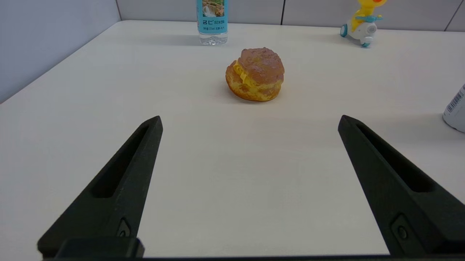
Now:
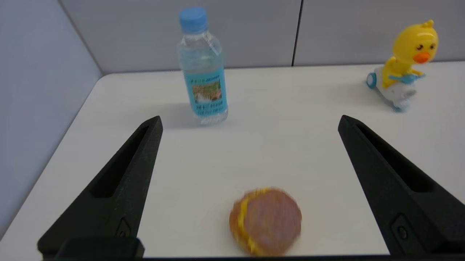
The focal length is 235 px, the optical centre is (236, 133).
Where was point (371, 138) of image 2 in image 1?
on the gripper
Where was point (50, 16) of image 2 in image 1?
out of view
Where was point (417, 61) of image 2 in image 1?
[375, 1]
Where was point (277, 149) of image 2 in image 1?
hidden
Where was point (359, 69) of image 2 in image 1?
[334, 29]
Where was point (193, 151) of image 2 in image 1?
[196, 56]
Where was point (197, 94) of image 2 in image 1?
[205, 7]
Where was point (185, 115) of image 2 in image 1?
[191, 41]
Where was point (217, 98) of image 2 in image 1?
[220, 14]
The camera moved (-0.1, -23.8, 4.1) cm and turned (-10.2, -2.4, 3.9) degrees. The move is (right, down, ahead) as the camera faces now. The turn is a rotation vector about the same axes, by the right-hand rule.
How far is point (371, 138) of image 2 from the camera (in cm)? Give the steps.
In image 1: it moves with the camera, so can't triangulate
Depth by eye ≈ 10.3 cm
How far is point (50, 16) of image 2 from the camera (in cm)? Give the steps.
In image 1: out of view, so can't triangulate
Depth by eye ≈ 37.1 cm
